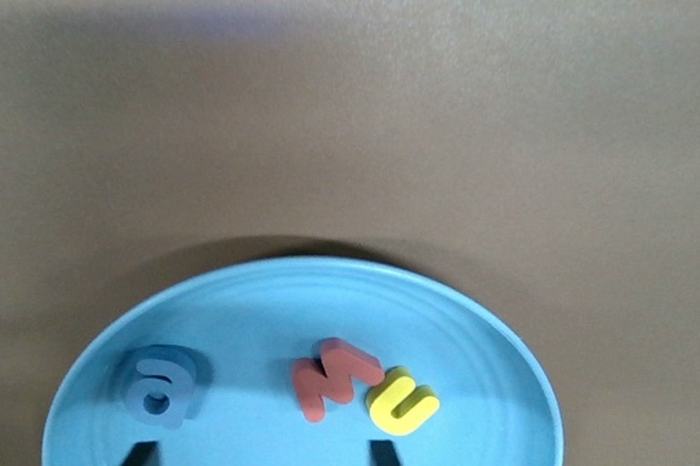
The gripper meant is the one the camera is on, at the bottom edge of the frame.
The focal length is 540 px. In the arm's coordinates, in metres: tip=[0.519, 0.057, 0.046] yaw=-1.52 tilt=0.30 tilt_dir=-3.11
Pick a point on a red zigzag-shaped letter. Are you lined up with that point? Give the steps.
Red zigzag-shaped letter: pixel (332, 378)
Spot straight below the gripper: (270, 375)
Error right in the image ~ 0.023 m
Error up in the image ~ 0.003 m
Image right, in the arm's axes = (cos(yaw), sin(yaw)) = (cos(-1.52), sin(-1.52)) = (0.051, -0.999)
Image up, in the arm's axes = (-sin(yaw), cos(yaw)) = (0.999, 0.051)
Move = error right * image right + error up * image up = 0.023 * (0.051, -0.999) + 0.003 * (0.999, 0.051) = (0.004, -0.023) m
Goal = tip + move = (0.519, 0.057) + (0.004, -0.023) = (0.523, 0.034) m
Length of the move = sqrt(0.004**2 + (-0.023)**2) = 0.023 m
Lined up (within 0.02 m)? 0.023 >= 0.02, so no
